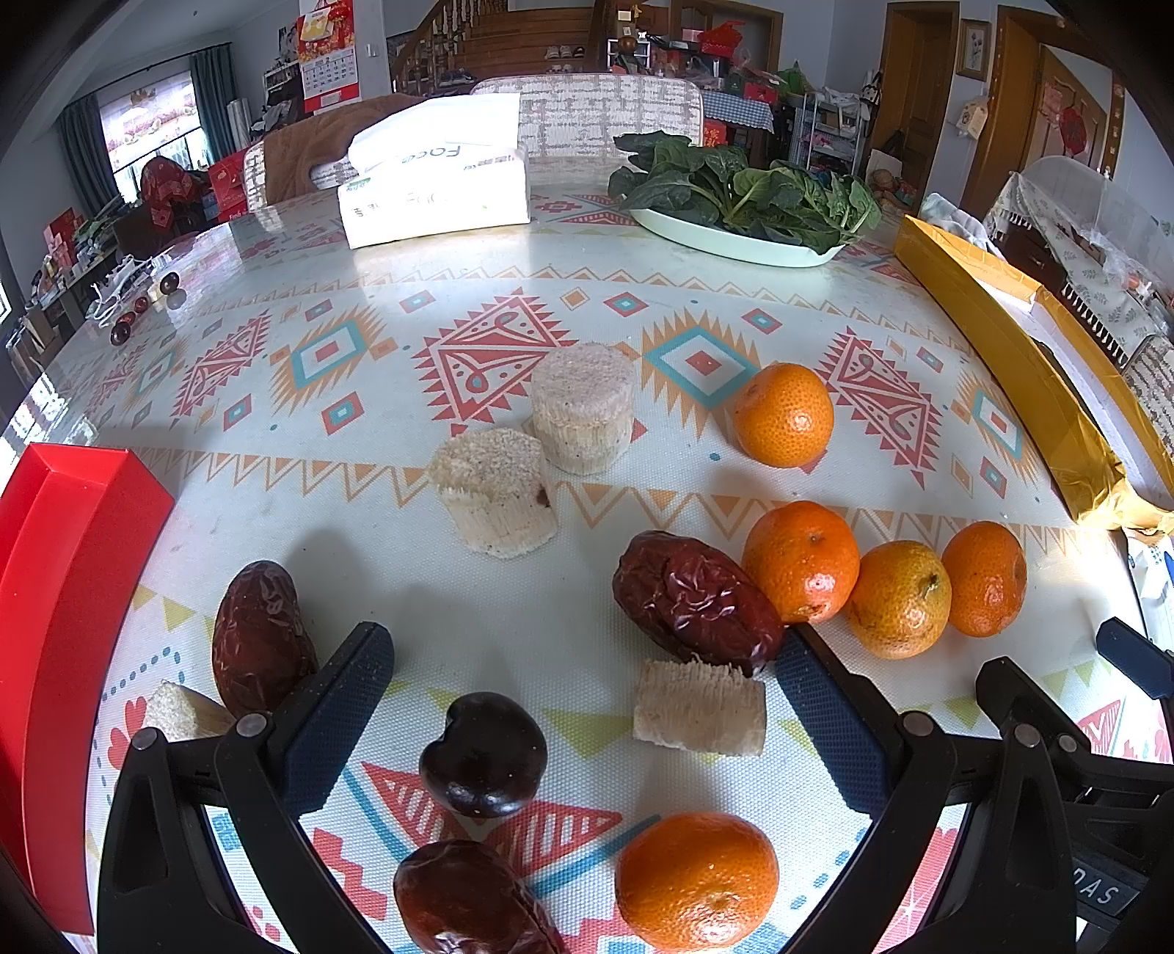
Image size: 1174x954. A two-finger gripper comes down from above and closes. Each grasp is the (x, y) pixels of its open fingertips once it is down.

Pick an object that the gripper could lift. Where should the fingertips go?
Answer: [[481, 856], [514, 657]]

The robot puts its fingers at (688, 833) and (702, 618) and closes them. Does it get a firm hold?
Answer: Yes

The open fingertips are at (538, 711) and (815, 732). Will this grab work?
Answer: Yes

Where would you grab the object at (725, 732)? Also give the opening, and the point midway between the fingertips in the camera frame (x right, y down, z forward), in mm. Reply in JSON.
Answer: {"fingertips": [[665, 801], [701, 645]], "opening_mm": 41, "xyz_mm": [24, 54, 96]}

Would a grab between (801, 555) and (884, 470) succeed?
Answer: No

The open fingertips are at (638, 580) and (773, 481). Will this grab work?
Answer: No

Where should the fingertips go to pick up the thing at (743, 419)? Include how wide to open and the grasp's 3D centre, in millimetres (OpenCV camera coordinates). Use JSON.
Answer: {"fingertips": [[735, 392], [820, 489]], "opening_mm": 50, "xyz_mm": [67, -20, 148]}

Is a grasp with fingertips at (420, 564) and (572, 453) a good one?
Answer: No

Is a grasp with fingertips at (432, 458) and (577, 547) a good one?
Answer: Yes

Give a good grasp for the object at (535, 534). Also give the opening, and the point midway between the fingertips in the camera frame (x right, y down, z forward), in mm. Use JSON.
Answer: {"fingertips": [[408, 489], [588, 534]], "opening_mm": 60, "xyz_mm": [-28, 5, 133]}

